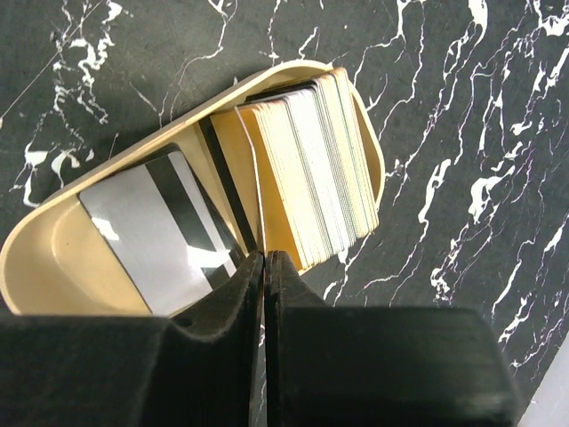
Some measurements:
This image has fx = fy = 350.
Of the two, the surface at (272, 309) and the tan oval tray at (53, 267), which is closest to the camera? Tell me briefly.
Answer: Should be the surface at (272, 309).
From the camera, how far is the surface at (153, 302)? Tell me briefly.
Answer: It's about 7.9 in away.
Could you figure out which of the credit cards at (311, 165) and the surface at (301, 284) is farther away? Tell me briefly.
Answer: The credit cards at (311, 165) lies farther out.
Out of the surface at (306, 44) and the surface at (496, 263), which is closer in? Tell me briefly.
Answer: That would be the surface at (306, 44).
